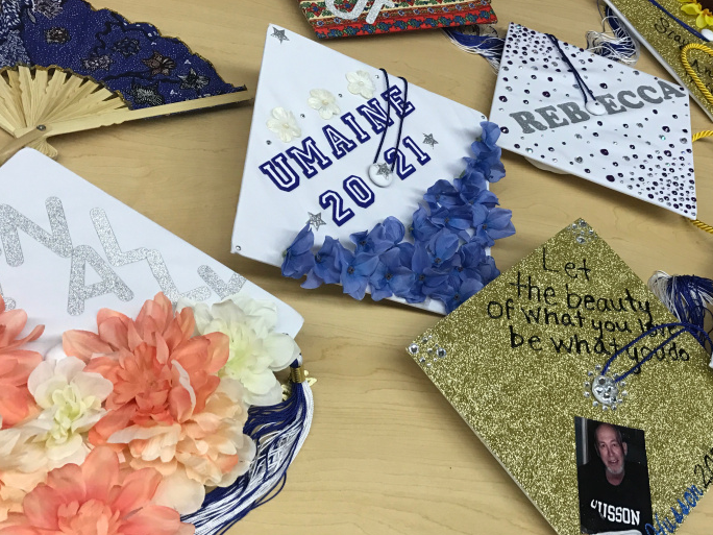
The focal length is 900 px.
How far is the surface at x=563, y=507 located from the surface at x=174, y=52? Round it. Approximately 48cm.
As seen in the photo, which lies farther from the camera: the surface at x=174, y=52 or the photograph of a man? The surface at x=174, y=52.
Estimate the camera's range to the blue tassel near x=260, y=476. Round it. Approximately 58cm.
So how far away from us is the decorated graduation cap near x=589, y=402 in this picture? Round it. Approximately 65cm.
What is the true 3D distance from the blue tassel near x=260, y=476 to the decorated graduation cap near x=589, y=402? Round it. Approximately 24cm.
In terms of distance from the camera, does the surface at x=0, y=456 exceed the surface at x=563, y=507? No.
